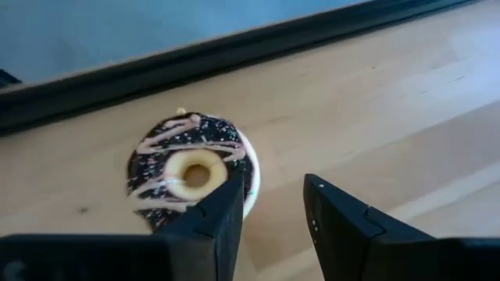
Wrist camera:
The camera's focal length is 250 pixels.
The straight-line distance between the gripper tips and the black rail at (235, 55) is 12.4 centimeters.
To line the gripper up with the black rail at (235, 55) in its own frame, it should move 2.3 centimeters to the left and 5.3 centimeters up.
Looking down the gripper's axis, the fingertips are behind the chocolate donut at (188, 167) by 4.3 centimeters.
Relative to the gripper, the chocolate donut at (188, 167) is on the left.
